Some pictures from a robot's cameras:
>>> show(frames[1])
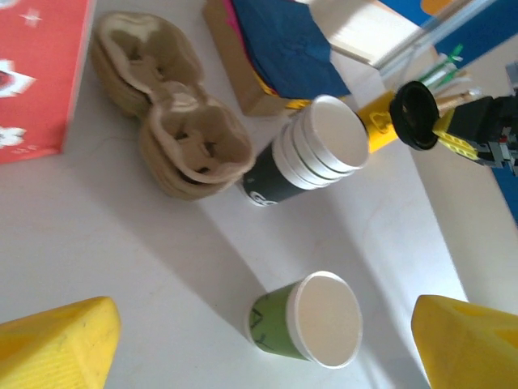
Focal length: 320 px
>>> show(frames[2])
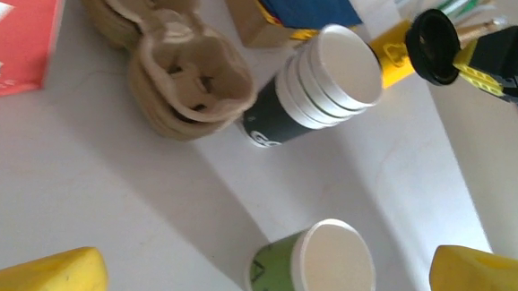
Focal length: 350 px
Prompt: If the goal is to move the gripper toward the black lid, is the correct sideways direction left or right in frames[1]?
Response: Right.

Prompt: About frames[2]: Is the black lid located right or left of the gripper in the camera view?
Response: Right.

